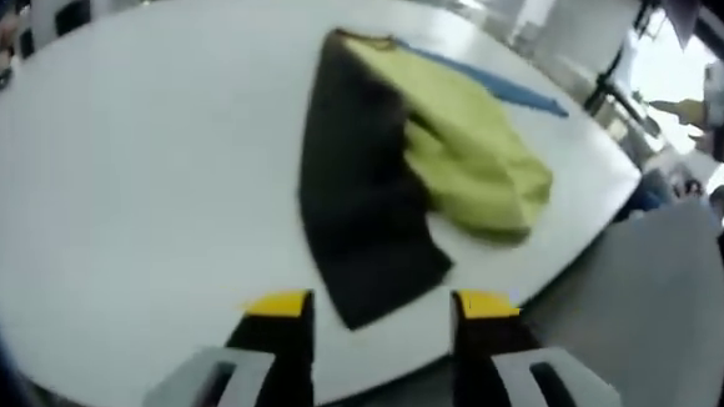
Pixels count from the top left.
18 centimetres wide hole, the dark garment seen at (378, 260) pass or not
Yes
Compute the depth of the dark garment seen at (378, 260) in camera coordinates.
About 17.0 centimetres
